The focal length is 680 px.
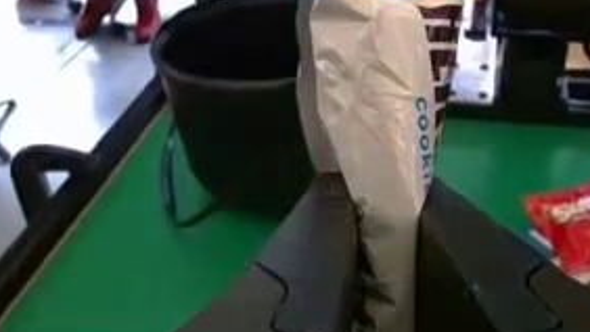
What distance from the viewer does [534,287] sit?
0.070 meters

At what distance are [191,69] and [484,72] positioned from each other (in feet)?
0.951

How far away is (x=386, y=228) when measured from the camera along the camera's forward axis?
0.091 metres

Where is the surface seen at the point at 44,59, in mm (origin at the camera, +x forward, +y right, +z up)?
(2686, -1010, 431)

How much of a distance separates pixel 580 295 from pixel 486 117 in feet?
1.893

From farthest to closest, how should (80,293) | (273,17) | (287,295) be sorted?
1. (273,17)
2. (80,293)
3. (287,295)

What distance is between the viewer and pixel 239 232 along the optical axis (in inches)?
20.71

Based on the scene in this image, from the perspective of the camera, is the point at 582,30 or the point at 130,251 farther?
the point at 582,30

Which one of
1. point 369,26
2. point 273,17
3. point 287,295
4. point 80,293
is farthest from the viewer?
point 273,17

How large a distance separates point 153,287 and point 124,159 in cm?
16.4

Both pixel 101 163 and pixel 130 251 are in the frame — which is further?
pixel 101 163

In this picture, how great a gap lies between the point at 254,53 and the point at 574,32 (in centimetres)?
27.7

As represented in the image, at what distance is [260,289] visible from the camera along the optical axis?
0.071 m

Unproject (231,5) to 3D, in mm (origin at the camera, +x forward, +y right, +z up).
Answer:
(562, -54, 136)

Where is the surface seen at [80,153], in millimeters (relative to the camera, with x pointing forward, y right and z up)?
(576, -183, 11)

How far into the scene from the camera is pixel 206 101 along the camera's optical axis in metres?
0.462

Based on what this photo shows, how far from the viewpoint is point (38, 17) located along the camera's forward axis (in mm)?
3021

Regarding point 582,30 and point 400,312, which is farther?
point 582,30

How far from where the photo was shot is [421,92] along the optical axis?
0.297ft

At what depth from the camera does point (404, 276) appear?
8.9 centimetres

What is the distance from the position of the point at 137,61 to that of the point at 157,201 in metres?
2.165

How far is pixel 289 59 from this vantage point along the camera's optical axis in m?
0.586

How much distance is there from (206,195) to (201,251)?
64 millimetres
